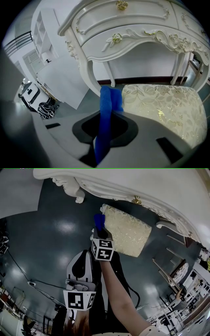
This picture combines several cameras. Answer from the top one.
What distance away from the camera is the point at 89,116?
72 millimetres

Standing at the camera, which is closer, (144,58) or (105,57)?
(105,57)

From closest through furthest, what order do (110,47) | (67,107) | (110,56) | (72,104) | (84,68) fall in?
(110,47) < (110,56) < (84,68) < (72,104) < (67,107)

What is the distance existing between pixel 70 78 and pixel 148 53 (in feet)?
3.423

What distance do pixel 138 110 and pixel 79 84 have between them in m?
0.872

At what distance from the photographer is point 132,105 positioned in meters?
0.106

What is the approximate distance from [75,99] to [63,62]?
0.573m

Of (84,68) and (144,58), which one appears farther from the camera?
(144,58)

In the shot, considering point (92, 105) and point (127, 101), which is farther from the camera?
point (92, 105)

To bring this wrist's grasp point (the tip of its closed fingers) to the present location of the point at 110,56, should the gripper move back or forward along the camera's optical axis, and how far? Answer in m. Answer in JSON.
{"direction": "forward", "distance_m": 0.044}

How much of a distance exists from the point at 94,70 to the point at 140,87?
2.472 feet

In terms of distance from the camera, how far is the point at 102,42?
0.410 ft

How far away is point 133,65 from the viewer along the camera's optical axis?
53.9cm

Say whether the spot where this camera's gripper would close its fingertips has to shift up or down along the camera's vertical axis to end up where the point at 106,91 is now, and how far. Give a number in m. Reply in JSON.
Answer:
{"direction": "up", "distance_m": 0.038}

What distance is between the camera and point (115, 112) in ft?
0.294

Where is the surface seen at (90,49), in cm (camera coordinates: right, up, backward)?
(-5.5, 13.2, -15.7)

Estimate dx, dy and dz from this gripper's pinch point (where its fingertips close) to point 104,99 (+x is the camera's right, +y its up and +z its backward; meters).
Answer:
(0.003, 0.023, 0.001)

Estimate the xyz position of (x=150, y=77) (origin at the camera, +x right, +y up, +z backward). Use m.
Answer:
(0.604, 0.108, -0.539)

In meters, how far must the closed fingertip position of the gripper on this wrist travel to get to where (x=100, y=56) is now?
0.164

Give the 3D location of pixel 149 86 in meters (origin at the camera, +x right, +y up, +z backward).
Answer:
(0.134, -0.005, -0.122)

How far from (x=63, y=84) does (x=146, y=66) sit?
1095 mm

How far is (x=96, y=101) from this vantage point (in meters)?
0.713

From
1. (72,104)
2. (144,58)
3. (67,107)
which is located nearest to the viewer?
(144,58)

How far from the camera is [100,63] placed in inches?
25.75

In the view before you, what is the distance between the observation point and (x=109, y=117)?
0.089 metres

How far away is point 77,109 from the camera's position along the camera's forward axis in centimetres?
70.0

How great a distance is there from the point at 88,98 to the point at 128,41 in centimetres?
85.4
